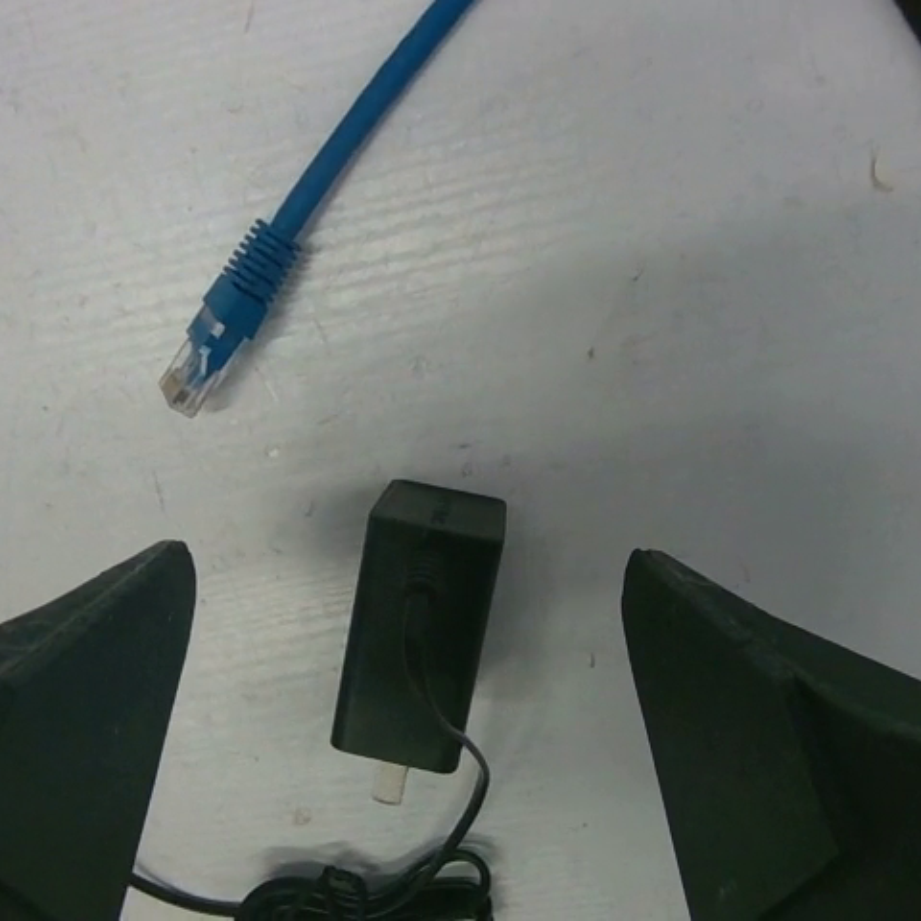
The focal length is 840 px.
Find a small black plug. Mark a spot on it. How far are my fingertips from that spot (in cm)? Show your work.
Where the fingertips would meet: pixel (406, 561), depth ≈ 14.9 cm
Small black plug: pixel (432, 547), depth ≈ 15.8 cm
Ahead = object depth − fingertip depth = 15.8 − 14.9 = 0.9 cm
Right of the fingertips ≈ 0.5 cm
Down from the fingertips ≈ -0.2 cm
Straight-line distance = √(ahead² + right² + down²) = √(0.9² + 0.5² + (-0.2)²) = 1.0 cm
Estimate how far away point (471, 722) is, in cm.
19.5
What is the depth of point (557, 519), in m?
0.18
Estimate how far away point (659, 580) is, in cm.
12.7
